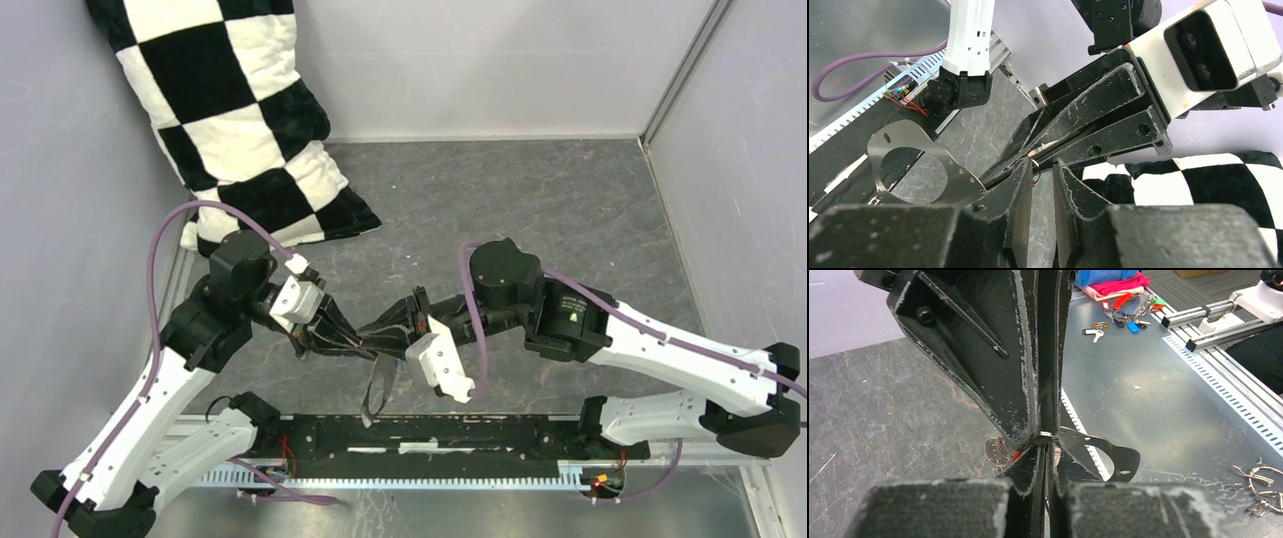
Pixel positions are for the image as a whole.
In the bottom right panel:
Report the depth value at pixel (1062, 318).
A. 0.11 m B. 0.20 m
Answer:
A.
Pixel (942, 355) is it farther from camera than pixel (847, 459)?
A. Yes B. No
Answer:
B.
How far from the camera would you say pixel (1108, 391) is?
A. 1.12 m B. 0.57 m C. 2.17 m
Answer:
B.
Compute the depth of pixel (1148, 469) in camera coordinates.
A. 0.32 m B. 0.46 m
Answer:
B.
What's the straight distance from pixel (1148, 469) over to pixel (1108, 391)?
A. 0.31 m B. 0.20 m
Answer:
B.
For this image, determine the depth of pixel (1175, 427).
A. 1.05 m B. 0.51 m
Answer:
B.
